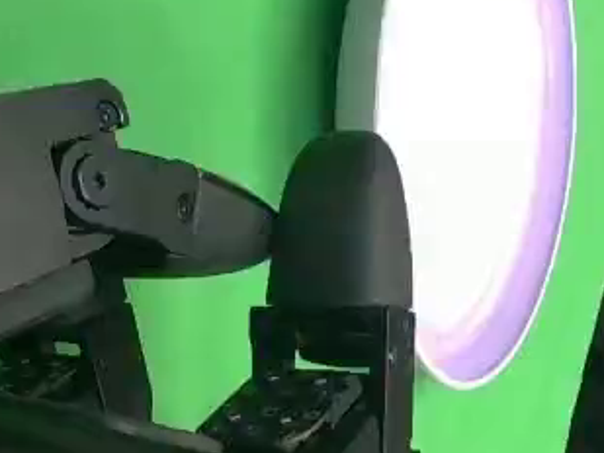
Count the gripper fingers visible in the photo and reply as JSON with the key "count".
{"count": 2}
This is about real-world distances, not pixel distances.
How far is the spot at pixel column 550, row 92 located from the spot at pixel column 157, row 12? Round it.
Approximately 21cm
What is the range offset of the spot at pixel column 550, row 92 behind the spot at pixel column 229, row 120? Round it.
Approximately 14cm
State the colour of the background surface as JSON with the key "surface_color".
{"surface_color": "green"}
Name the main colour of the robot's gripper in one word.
Black
